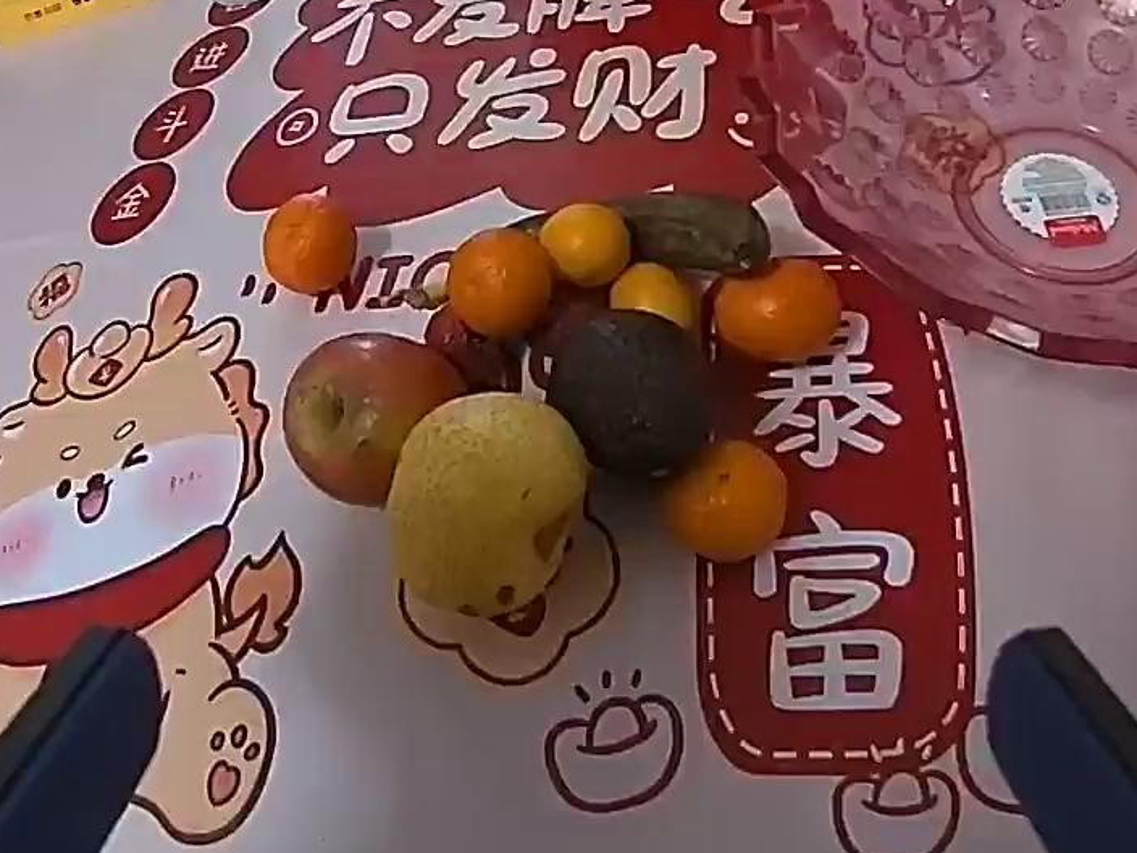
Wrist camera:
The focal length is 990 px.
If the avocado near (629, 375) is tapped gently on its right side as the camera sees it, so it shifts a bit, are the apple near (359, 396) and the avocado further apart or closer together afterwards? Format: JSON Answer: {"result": "closer together"}
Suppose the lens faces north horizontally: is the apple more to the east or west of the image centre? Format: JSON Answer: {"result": "west"}
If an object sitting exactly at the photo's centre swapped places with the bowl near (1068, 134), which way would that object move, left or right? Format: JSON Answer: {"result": "right"}
